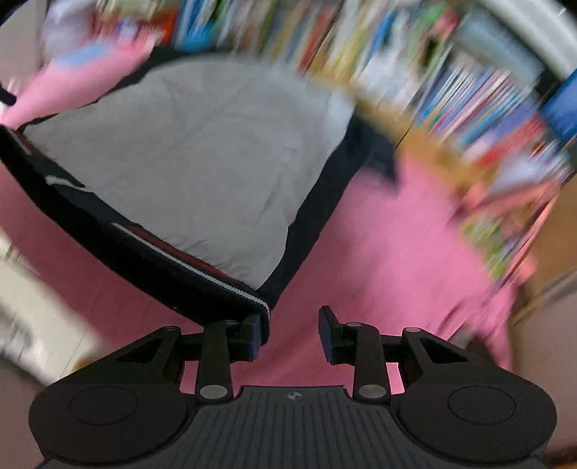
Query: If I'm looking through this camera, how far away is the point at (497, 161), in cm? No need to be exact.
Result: It's roughly 52 cm from the lens.
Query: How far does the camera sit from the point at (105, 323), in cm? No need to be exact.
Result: The camera is 21 cm from the point at (105, 323).
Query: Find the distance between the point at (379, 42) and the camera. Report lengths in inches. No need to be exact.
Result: Around 18 in.
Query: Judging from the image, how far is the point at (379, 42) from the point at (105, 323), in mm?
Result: Around 686 mm.
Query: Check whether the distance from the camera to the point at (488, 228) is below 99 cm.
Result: yep
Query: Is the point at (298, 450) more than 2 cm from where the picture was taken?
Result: yep
